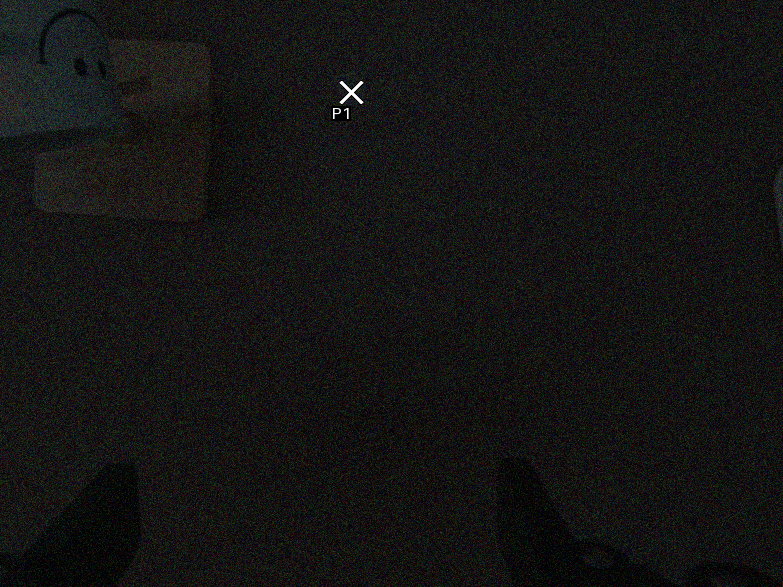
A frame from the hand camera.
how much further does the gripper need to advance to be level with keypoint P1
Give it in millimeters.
Roughly 393 millimeters
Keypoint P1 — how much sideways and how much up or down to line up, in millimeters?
2 millimeters right / 164 millimeters up
